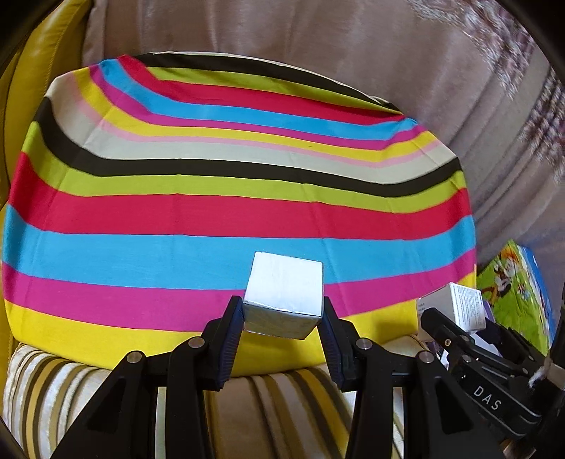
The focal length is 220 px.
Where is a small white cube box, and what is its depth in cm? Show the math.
Location: (284, 295)
Edges: (245, 290), (323, 303)
Apparent size = sqrt((323 - 245)**2 + (303 - 290)**2) = 79 px
True size ~ 3.9 cm
Depth = focal length * true size / apparent size = 220 * 3.9 / 79 = 10.9 cm
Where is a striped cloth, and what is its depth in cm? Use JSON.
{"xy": [212, 211], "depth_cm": 25.4}
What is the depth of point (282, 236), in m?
0.263
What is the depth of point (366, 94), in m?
0.510
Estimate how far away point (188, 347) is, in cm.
7.2
